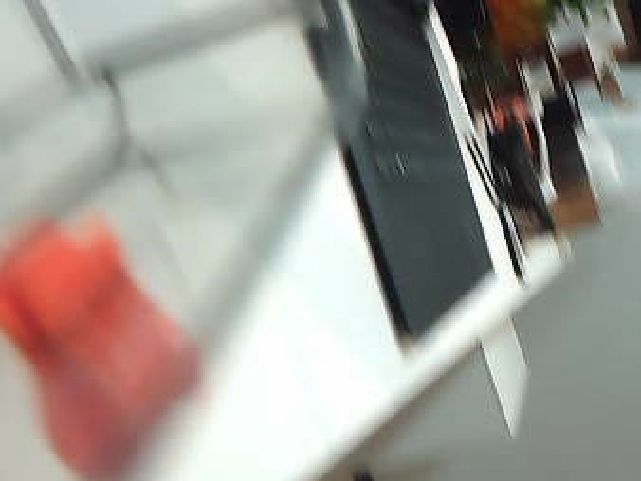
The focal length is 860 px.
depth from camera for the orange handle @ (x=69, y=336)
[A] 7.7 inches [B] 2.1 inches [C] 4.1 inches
A
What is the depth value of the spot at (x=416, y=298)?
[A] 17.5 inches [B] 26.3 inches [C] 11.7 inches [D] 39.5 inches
A
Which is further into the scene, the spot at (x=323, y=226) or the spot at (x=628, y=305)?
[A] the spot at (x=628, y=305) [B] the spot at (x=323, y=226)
A
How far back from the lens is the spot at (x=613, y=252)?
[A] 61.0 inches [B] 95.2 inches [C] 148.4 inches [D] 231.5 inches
A
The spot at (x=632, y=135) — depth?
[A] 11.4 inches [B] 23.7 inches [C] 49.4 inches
C
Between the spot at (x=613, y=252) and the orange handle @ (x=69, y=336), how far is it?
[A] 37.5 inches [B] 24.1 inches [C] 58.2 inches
C
